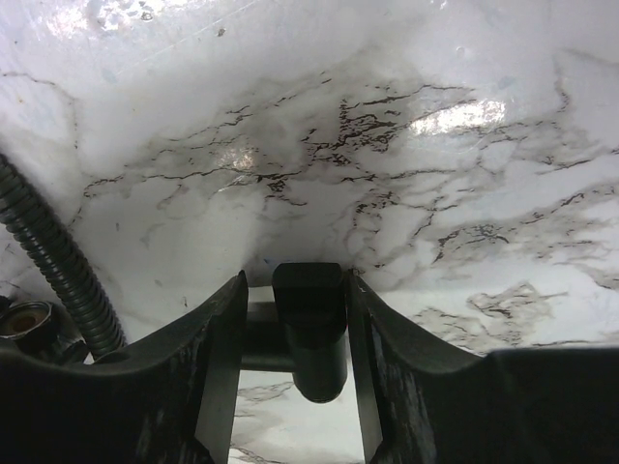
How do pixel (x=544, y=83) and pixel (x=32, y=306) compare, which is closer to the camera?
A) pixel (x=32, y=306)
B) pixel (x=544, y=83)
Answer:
B) pixel (x=544, y=83)
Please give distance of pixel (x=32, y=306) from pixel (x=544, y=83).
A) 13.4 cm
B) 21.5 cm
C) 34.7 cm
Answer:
B) 21.5 cm
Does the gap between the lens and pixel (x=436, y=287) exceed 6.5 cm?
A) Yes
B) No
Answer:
A) Yes
